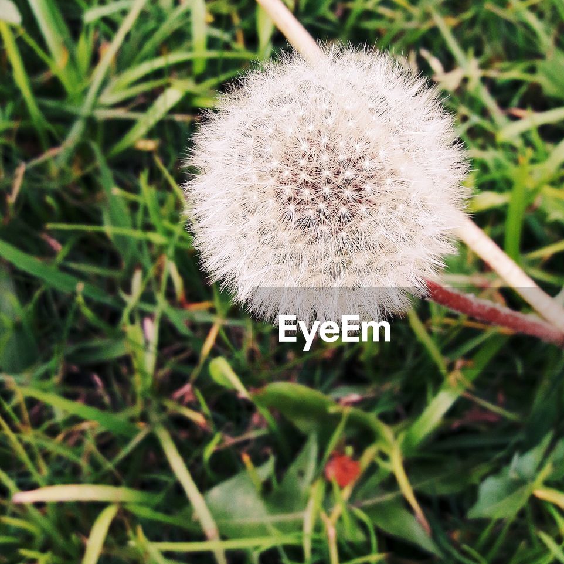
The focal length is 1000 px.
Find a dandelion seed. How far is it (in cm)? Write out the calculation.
Pixel: (326, 186)
Endpoints: (203, 263), (445, 114)
Size in pixels = sqrt((445 - 203)^2 + (263 - 114)^2) = 284 px
Real size: about 4.7 cm
Depth = focal length * real size / size in pixels = 1000 * 4.7 / 284 = 16.5 cm
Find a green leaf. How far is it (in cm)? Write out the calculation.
Pixel: (83, 411)
Endpoints: (17, 387), (139, 431)
Size in pixels = sqrt((139 - 17)^2 + (431 - 387)^2) = 130 px
Real size: about 2.6 cm
Depth = focal length * real size / size in pixels = 1000 * 2.6 / 130 = 20.0 cm
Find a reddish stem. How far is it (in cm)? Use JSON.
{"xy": [496, 314], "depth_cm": 18.4}
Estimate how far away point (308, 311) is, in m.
0.170
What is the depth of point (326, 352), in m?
0.212
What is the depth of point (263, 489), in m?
0.206
